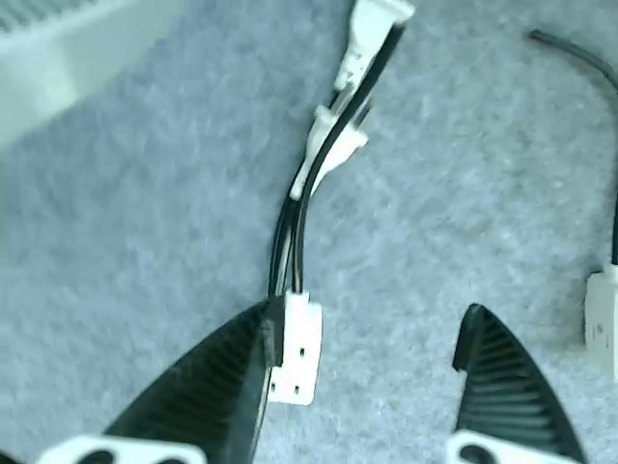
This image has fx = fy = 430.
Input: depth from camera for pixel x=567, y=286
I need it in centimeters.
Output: 22.4 centimeters
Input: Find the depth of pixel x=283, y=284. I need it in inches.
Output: 8.5 inches
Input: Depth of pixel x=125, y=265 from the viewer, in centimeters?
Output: 21.5 centimeters
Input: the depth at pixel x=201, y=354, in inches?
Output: 3.9 inches
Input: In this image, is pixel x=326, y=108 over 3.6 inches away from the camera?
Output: Yes
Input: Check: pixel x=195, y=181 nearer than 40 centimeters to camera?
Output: Yes
